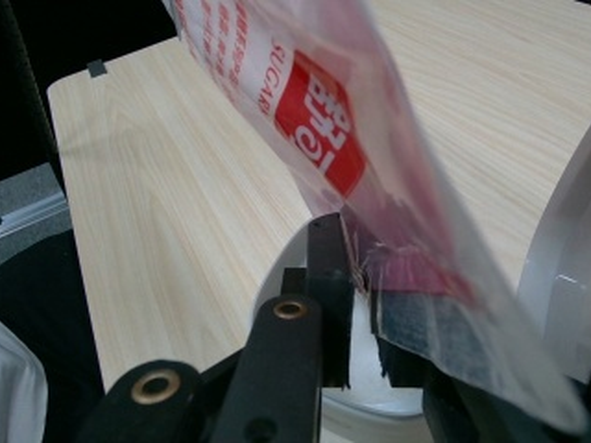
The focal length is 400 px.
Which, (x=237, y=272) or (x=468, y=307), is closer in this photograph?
(x=468, y=307)

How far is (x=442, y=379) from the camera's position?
0.239 feet

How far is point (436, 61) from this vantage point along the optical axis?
417 mm

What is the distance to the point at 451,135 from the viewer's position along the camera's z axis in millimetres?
336

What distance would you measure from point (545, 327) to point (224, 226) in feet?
0.777

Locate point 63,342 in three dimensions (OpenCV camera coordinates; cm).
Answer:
(-20.6, 10.8, 37.0)

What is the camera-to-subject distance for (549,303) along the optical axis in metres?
0.121

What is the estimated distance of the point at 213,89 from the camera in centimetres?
45.6

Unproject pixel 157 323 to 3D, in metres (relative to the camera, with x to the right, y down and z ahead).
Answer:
(-0.089, 0.067, 0.267)

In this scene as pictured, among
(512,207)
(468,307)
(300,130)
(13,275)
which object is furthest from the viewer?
(13,275)

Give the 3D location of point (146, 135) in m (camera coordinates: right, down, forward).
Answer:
(-0.151, -0.088, 0.418)

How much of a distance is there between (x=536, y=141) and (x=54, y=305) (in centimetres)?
45.3

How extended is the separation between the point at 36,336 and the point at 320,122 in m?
0.383

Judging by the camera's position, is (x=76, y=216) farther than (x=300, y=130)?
Yes

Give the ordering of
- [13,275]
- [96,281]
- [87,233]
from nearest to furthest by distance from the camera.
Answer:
[96,281]
[87,233]
[13,275]

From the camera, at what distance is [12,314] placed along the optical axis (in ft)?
1.254

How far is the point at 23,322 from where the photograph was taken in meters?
0.377

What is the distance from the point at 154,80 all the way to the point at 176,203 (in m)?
0.231

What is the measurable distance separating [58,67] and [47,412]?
1006 mm

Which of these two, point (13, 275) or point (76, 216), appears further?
point (13, 275)

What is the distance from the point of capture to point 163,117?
17.18 inches

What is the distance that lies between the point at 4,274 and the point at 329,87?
465mm

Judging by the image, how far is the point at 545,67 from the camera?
378 millimetres
